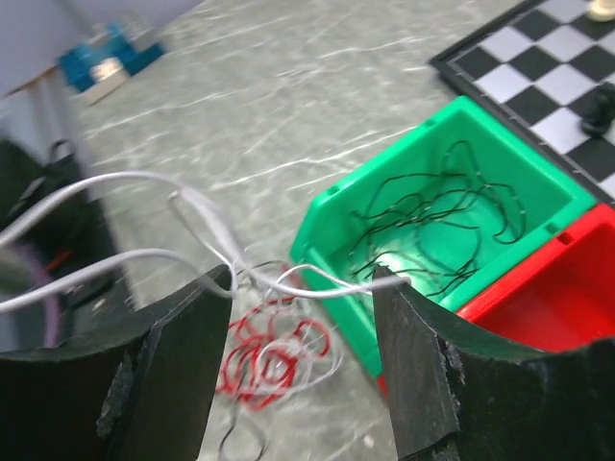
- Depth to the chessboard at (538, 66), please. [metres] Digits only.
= 0.348
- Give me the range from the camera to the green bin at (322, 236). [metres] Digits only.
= 0.305
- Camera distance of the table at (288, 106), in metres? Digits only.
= 0.427
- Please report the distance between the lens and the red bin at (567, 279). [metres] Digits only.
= 0.283
